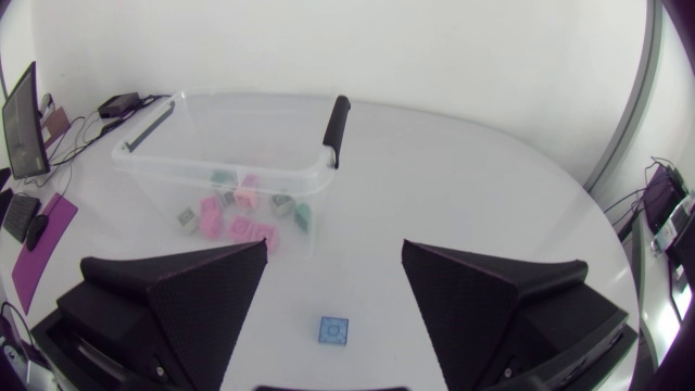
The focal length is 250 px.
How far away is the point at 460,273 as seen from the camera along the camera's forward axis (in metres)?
0.069

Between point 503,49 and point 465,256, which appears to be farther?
point 503,49

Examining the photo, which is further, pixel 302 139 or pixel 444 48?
pixel 444 48

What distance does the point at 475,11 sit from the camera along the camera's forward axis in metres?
0.432

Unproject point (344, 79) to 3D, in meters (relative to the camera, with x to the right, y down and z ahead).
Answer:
(0.020, -0.288, 0.647)

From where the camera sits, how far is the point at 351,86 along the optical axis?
658mm

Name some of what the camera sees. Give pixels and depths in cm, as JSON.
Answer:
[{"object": "container", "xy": [293, 173], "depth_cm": 19.2}, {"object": "blue brick", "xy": [333, 330], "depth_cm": 24.1}]

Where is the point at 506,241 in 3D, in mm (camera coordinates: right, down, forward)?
(291, 101, 346)

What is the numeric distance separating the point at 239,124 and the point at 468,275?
0.380m

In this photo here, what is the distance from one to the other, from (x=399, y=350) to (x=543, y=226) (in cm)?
38.0

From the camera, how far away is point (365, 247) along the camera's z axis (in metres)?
0.346

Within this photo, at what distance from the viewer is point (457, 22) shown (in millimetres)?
468

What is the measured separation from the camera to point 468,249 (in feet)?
1.115

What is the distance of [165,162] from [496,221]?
1.636 feet

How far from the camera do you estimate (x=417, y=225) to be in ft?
1.227

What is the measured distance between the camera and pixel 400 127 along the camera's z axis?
58.6 cm

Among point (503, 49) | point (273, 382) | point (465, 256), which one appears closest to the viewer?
point (465, 256)

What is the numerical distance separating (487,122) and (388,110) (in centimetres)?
31.5
